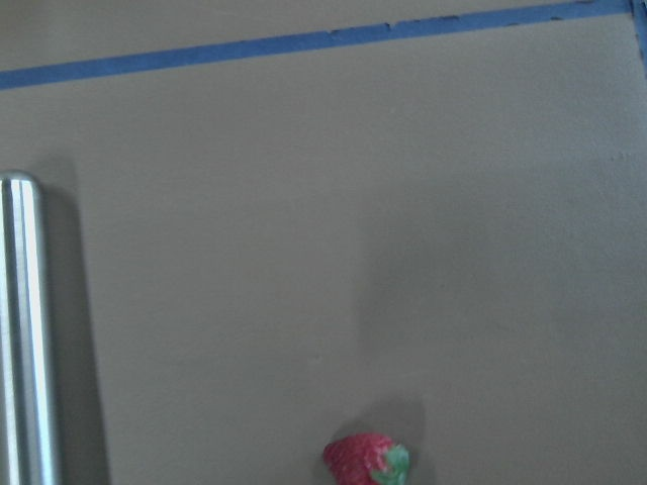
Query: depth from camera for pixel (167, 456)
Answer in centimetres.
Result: Approx. 21.7 centimetres
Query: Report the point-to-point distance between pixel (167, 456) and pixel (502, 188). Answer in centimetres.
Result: Approx. 20.6 centimetres
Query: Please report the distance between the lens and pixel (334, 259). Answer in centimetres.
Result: Approx. 22.9 centimetres
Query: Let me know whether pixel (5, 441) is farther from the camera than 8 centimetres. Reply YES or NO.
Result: YES
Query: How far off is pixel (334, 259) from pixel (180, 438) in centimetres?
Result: Approx. 11.0 centimetres
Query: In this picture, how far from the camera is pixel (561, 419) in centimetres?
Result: Approx. 22.2 centimetres
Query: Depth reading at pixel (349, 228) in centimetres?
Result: Approx. 23.1 centimetres
